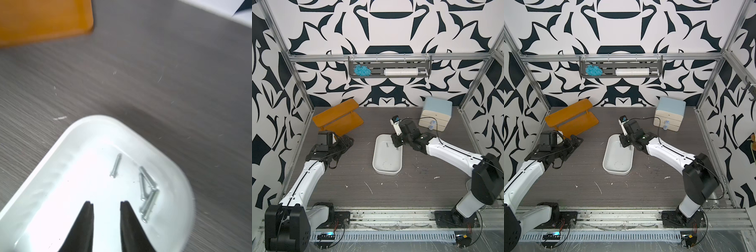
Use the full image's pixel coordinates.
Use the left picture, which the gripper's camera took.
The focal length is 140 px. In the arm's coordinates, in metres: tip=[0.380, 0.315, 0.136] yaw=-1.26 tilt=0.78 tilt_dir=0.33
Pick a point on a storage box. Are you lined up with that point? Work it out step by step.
Storage box: pixel (102, 118)
Going straight down, the gripper lands at: (114, 191)
Error right in the picture: about -0.013 m
Error up in the picture: about 0.074 m
Picture right, in the arm's axes = (cos(yaw), sin(yaw)) = (cos(-1.26), sin(-1.26)) = (0.306, -0.952)
Picture up, in the arm's axes = (-sin(yaw), cos(yaw)) = (0.952, 0.306)
Move = error right * picture right + error up * picture up = -0.013 * (0.306, -0.952) + 0.074 * (0.952, 0.306) = (0.066, 0.035) m
Goal = tip + move = (0.380, 0.315) + (0.066, 0.035) = (0.446, 0.350) m
Length of the move = sqrt(0.066^2 + 0.035^2) = 0.075 m
Lined up (within 0.02 m)? 0.075 >= 0.02, so no
